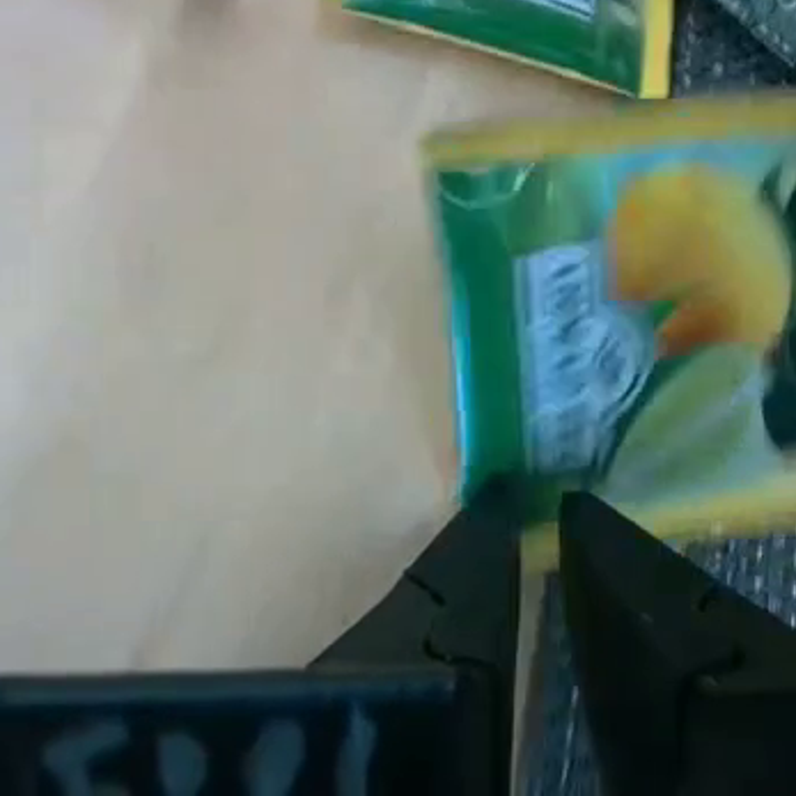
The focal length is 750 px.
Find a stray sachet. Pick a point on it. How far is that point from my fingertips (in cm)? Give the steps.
Where the fingertips would meet: at (545, 520), depth ≈ 11.0 cm
Stray sachet: at (703, 287), depth ≈ 10.0 cm
Ahead = object depth − fingertip depth = 10.0 − 11.0 = -1.0 cm
Right of the fingertips ≈ 2.0 cm
Down from the fingertips ≈ -3.3 cm
Distance = √(ahead² + right² + down²) = √((-1.0)² + 2.0² + (-3.3)²) = 4.0 cm
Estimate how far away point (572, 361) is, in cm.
10.0
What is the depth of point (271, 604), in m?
0.104
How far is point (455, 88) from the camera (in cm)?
13.3
